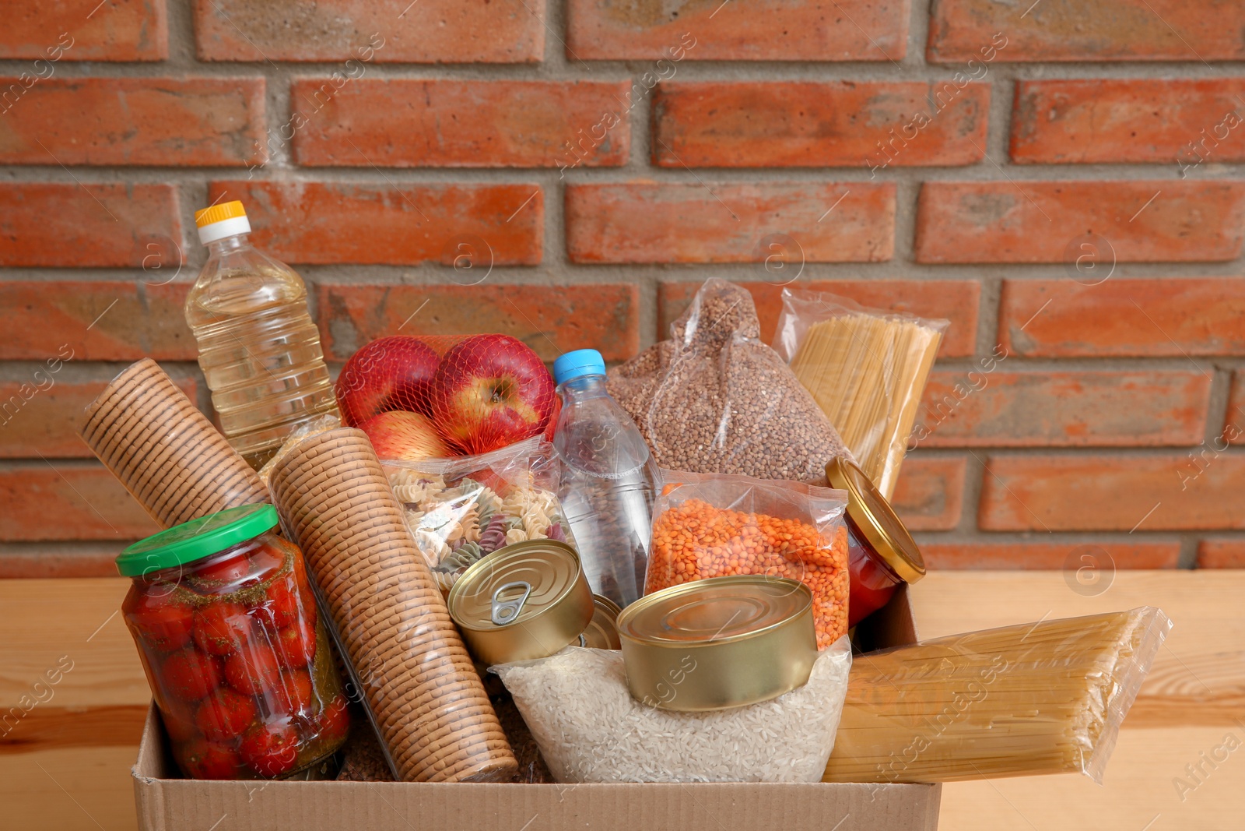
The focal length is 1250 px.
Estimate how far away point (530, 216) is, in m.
0.965
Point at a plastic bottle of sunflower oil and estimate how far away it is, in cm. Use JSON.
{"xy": [255, 339], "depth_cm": 83.3}
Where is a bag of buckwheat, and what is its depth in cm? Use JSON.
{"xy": [726, 398], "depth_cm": 77.8}
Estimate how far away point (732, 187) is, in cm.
96.5
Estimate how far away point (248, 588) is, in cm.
58.0
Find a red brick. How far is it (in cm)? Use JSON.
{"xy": [392, 222], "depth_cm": 95.9}
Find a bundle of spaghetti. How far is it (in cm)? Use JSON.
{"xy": [995, 702], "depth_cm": 58.6}
